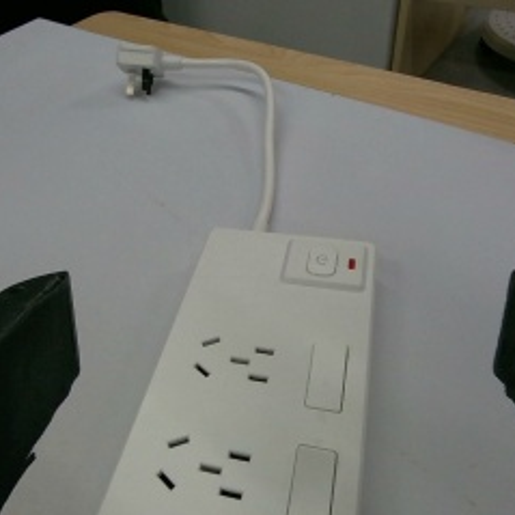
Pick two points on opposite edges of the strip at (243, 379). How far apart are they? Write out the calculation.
True size ≈ 8.3 cm
Edges: (156, 372), (366, 391)
Apparent size = √((366 - 156)² + (391 - 372)²) = 211 px
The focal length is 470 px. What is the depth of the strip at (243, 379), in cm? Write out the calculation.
Distance = focal length · true size / apparent size = 470 · 8.3 / 211 = 18.5 cm
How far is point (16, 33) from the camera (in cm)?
54.6
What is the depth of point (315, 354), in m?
0.190
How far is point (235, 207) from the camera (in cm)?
29.3
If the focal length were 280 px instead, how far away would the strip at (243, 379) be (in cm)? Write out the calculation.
Distance = focal length · true size / apparent size = 280 · 8.3 / 211 = 11.0 cm
